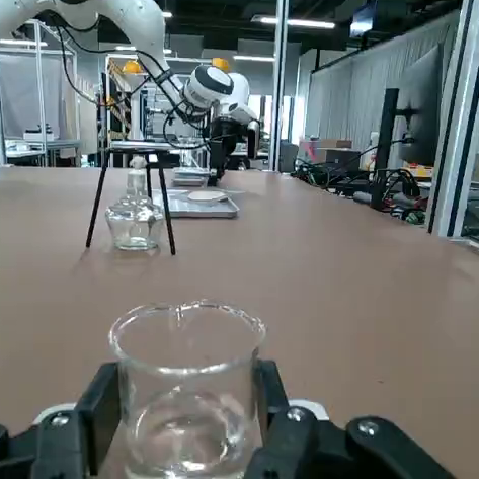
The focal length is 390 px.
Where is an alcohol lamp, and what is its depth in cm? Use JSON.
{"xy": [135, 219], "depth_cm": 48.8}
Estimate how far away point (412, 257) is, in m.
0.508
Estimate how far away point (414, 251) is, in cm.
53.5
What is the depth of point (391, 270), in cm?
45.5
